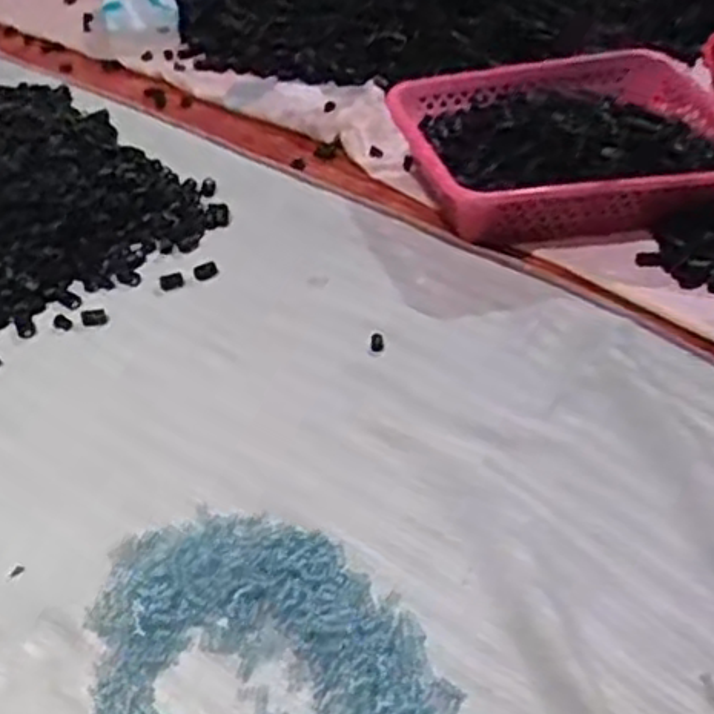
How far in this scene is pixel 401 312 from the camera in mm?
772

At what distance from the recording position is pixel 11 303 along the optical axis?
0.73 metres

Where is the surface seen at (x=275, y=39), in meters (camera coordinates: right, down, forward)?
(-0.096, -0.374, 1.096)

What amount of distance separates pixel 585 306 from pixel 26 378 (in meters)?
0.45

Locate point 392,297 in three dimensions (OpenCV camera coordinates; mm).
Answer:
(30, -51, 795)

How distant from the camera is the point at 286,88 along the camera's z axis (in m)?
1.08

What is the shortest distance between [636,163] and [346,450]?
0.42 meters

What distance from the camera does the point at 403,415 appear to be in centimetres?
67.2

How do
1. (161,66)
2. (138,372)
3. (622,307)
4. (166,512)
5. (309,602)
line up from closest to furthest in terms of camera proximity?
(309,602) < (166,512) < (138,372) < (622,307) < (161,66)

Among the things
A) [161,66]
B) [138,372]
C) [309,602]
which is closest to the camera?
[309,602]

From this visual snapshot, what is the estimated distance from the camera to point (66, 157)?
83.2cm

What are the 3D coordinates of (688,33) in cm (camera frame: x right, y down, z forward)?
(52.7, -51.4, 148.6)

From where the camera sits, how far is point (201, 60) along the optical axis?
1.13 m

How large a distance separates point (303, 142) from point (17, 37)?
0.41m

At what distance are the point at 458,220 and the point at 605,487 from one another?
0.30m

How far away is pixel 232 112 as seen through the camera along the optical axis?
1031mm

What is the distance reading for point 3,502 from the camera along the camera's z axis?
1.939ft

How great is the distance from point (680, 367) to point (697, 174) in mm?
220

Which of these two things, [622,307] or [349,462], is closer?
[349,462]

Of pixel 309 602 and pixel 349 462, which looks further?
pixel 349 462

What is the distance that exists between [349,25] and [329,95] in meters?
0.10

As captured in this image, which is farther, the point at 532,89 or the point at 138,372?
the point at 532,89

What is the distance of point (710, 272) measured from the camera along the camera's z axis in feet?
2.73
